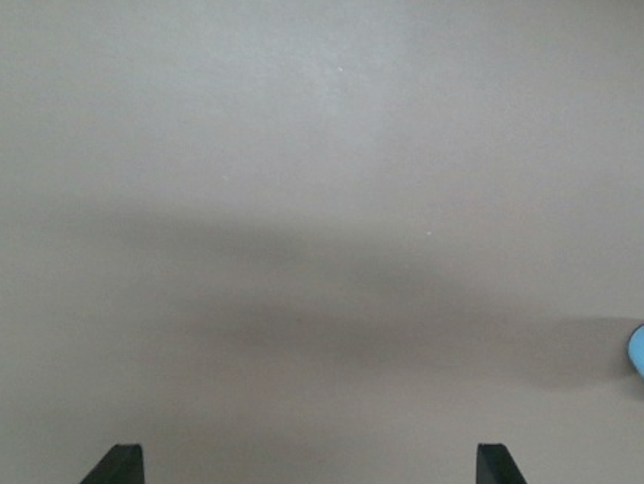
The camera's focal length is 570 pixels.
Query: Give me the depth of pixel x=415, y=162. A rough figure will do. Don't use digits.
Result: Fifty-three centimetres
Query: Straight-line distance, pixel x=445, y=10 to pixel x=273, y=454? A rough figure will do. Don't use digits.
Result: Forty-seven centimetres
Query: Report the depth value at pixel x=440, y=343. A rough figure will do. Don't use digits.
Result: Fifty-seven centimetres
